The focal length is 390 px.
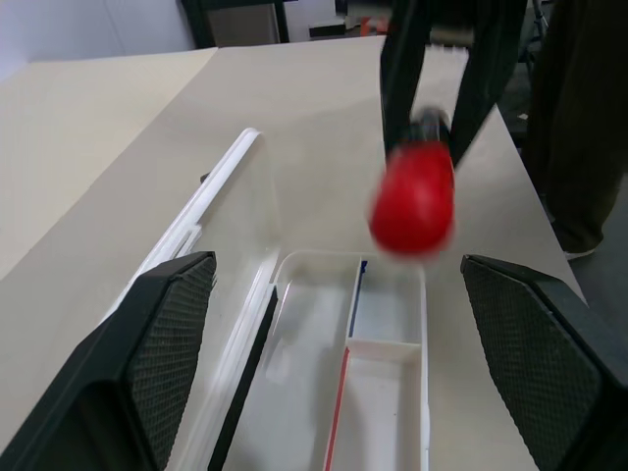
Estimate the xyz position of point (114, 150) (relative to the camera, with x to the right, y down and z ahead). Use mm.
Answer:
(-237, -103, 460)

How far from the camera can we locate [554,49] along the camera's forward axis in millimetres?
867

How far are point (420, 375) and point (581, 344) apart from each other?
0.495ft

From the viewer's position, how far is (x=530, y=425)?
0.071 meters

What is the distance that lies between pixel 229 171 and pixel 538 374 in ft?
0.506

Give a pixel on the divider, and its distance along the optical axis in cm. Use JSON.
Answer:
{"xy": [350, 343], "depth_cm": 21.1}

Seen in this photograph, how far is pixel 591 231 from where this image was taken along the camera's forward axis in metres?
0.901

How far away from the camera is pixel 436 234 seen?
0.087 m

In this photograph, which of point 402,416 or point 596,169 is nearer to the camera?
point 402,416

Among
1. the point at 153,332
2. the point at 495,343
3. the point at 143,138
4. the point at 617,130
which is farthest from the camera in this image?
the point at 617,130

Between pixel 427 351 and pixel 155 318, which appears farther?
pixel 427 351

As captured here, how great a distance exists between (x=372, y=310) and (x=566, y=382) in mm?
176

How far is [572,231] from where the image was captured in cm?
91.2

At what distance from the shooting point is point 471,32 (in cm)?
13.8

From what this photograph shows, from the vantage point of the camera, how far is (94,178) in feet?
1.368

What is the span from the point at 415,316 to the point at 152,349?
0.629ft

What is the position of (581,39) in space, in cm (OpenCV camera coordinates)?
(56.2, -41.2, 79.2)

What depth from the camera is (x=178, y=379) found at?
2.89 inches
